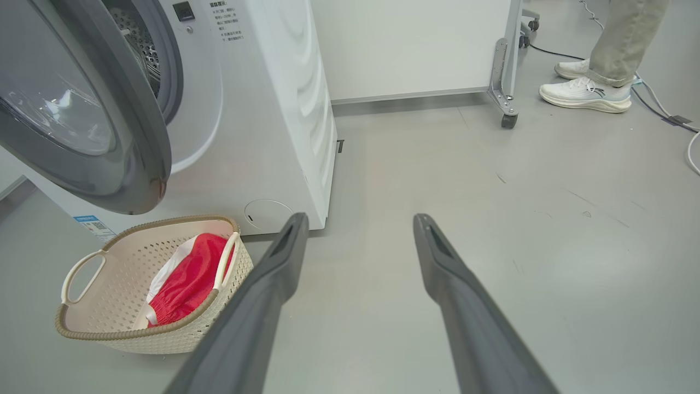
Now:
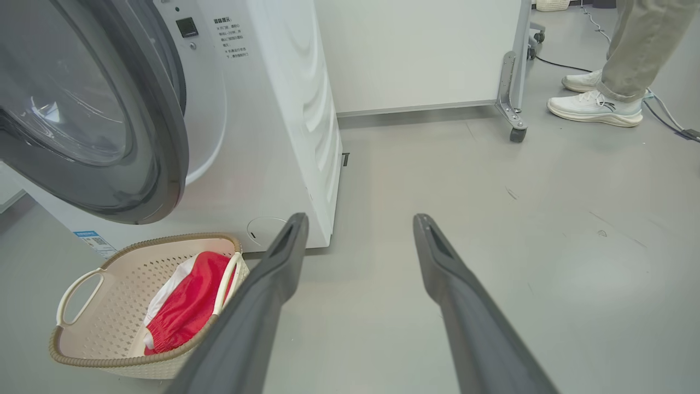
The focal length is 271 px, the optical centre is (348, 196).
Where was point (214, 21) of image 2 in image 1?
[210, 4]
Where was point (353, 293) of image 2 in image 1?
[347, 271]
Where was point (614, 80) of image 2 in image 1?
[603, 63]
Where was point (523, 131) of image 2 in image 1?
[514, 117]
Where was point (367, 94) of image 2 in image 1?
[361, 81]
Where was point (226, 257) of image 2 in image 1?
[225, 238]
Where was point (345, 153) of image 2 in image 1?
[340, 140]
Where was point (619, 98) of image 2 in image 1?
[609, 83]
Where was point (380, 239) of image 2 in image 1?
[373, 222]
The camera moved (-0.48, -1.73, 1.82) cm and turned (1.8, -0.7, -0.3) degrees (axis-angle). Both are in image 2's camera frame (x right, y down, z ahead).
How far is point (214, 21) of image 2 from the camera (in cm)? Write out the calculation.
Same point in image 1: (210, 4)
Lens distortion: small
With the camera's turn undone = (210, 4) rotated by (-1.8, 0.7, 0.3) degrees = (218, 17)
Shift in x = 218 − 214 = 4 px, too small to triangulate
Depth by eye ≈ 30.4 cm
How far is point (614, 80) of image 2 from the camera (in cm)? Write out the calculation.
Same point in image 1: (603, 63)
Lens distortion: too large to triangulate
Depth by eye ≈ 78.7 cm
